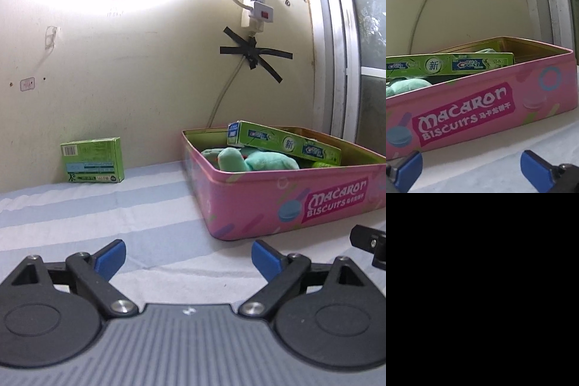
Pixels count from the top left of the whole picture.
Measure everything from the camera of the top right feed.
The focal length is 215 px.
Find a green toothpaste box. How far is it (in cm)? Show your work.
Position in the image: (446, 65)
Edges: (445, 53), (447, 75)
Size in the image = sqrt((447 - 445)^2 + (75 - 53)^2) = 22 px
Real size: about 3.0 cm
Depth = focal length * real size / size in the image = 215 * 3.0 / 22 = 29.3 cm
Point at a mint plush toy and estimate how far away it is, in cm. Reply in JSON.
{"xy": [390, 89], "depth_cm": 25.3}
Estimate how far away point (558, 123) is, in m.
0.226
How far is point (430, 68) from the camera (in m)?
0.286
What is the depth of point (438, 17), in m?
0.484
